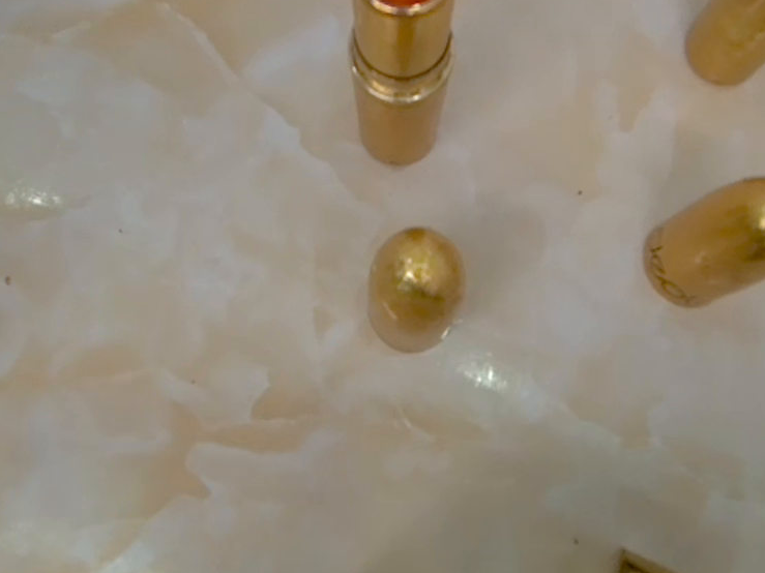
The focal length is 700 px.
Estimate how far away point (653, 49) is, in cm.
16.5
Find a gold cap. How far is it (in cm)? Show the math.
Position in the image: (740, 230)
Opposite edges: (707, 195), (751, 283)
Size in the image = √((751 − 707)² + (283 − 195)²) = 98 px
Actual size ≈ 1.7 cm
Depth = focal length × actual size ÷ size in the image = 700 × 1.7 ÷ 98 = 12.1 cm
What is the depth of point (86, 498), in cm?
14.5
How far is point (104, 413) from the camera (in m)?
0.148
